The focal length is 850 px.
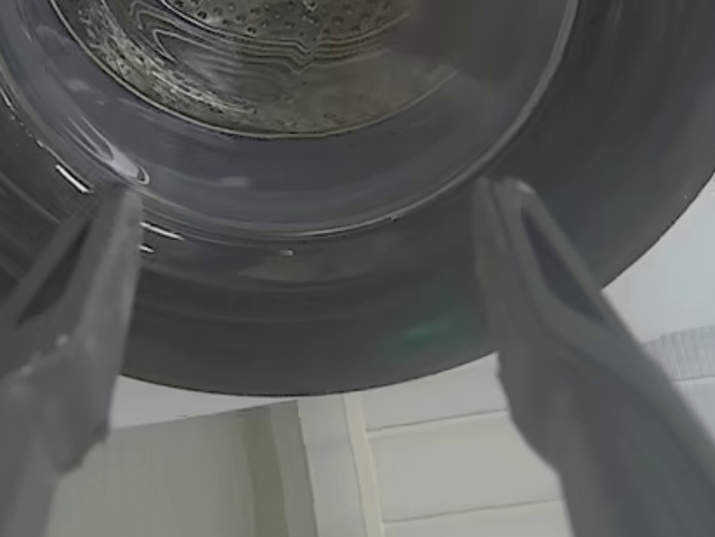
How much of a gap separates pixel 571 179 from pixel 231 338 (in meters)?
0.22

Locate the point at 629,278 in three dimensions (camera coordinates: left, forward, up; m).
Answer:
(-0.170, 0.550, -0.005)

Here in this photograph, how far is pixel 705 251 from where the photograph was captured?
1.772ft

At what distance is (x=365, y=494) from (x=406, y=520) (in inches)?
3.75

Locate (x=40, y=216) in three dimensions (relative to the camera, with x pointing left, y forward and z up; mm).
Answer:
(177, 469, 29)

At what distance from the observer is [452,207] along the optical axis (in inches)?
19.08

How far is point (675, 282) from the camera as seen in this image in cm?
55.6

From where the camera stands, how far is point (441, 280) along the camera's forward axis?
0.50m

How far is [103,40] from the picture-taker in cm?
48.2

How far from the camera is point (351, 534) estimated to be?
177.3 cm

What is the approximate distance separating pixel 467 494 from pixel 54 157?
1429 millimetres

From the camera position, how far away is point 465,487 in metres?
1.76

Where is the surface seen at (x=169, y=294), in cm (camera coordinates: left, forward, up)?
(11.2, 50.9, -1.5)

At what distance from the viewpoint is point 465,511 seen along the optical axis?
1.75 m

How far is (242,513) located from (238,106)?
1270 mm

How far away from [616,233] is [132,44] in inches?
11.57

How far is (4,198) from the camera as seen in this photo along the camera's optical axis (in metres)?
0.46
